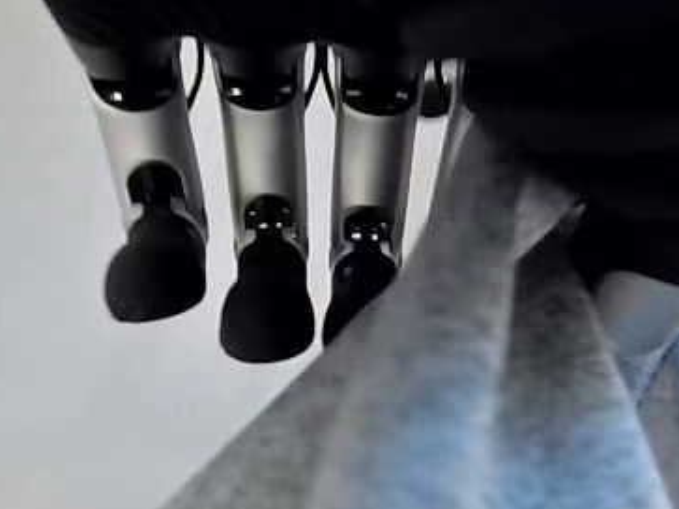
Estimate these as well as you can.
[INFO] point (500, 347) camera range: 2.4 in.
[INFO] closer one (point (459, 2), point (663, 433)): Point (459, 2).
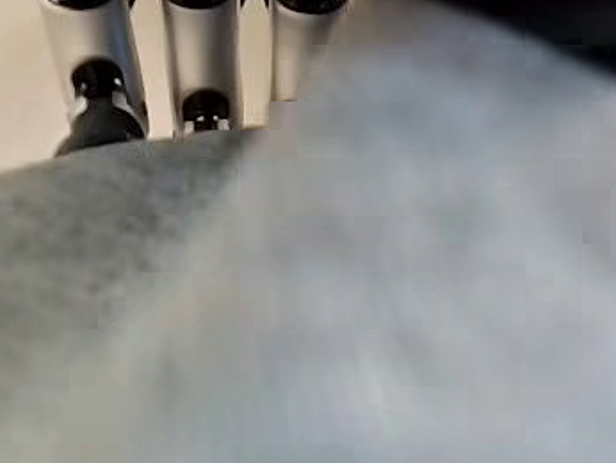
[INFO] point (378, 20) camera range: 2.9 in.
